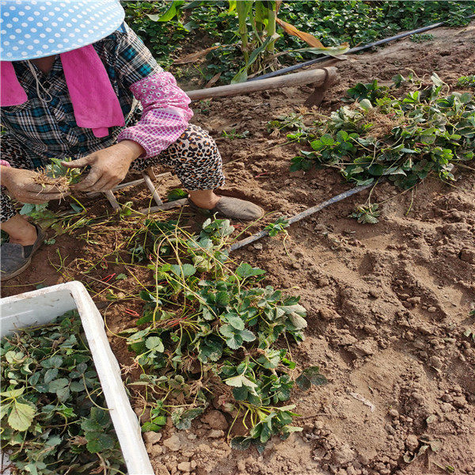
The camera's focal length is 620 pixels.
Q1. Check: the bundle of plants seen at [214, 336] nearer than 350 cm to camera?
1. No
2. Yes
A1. 2

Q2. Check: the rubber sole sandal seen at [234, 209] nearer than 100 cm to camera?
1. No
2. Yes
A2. 1

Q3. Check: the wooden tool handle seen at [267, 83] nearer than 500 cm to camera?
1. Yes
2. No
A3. 1

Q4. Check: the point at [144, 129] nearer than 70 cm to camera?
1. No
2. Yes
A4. 1

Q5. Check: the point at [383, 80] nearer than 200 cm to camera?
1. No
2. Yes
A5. 1

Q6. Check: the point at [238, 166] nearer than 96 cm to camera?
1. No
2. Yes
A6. 1

